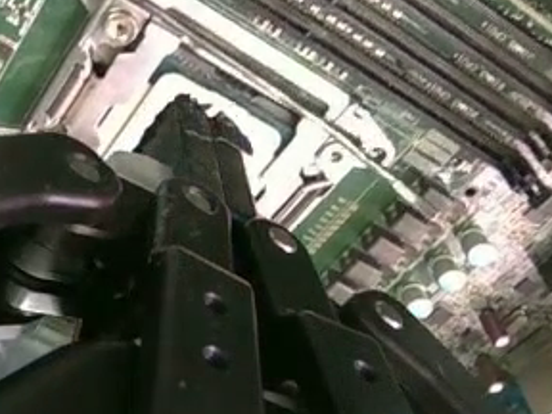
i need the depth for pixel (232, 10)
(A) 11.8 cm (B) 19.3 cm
B

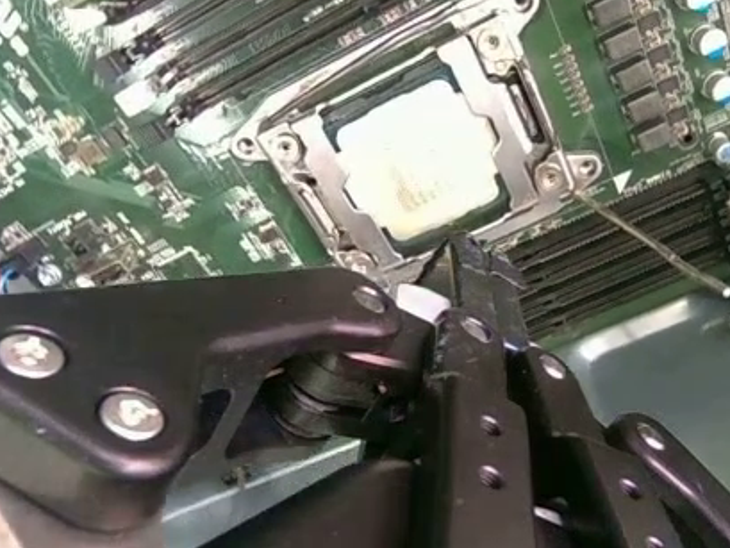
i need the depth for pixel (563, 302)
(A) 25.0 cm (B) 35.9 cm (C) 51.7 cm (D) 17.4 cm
A

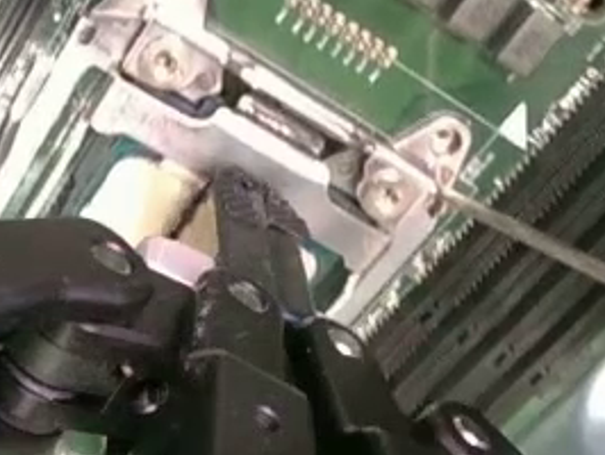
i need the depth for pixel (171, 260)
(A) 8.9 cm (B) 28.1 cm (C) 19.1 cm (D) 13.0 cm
D

